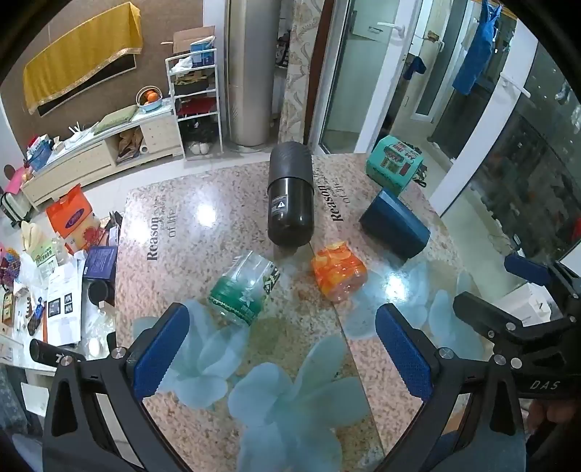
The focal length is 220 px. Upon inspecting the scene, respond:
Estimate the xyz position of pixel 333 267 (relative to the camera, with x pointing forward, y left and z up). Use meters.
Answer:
(0.268, -0.058, -0.032)

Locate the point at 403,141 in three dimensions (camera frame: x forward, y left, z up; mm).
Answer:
(1986, -1265, 1070)

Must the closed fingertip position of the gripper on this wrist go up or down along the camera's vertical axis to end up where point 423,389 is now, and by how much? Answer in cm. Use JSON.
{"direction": "down", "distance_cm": 2.0}

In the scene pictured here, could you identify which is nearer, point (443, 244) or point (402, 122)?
point (443, 244)

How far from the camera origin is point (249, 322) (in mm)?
240

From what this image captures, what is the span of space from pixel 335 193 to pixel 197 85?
51.65 inches

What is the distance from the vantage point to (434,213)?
42.7 centimetres

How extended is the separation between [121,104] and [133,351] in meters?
2.065

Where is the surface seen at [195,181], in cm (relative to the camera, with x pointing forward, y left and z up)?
(40.5, 17.8, 11.8)

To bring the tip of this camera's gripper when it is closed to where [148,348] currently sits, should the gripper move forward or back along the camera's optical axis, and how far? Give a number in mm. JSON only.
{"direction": "back", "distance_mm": 62}

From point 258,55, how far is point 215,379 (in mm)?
1602

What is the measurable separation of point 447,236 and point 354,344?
325 millimetres

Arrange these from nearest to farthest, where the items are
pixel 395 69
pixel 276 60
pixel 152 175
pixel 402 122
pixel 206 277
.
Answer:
pixel 206 277, pixel 395 69, pixel 276 60, pixel 152 175, pixel 402 122

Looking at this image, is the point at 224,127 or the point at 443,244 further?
the point at 224,127

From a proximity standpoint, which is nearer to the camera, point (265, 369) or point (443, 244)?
point (265, 369)

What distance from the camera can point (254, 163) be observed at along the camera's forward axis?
44.4 cm

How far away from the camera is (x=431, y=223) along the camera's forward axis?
408 mm

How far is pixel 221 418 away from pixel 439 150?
2.831 metres

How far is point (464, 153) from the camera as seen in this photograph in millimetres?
547

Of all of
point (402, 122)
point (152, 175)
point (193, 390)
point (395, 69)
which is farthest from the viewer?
point (402, 122)

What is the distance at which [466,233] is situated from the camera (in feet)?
4.871

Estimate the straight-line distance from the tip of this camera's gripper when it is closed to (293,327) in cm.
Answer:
16.9

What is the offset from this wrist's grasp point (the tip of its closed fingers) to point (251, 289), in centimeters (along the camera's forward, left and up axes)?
(11.0, 3.8, -1.8)

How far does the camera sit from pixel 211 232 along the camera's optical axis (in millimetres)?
345

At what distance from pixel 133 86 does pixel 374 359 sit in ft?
6.858

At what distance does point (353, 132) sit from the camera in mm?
1738

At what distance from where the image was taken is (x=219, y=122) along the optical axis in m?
1.396
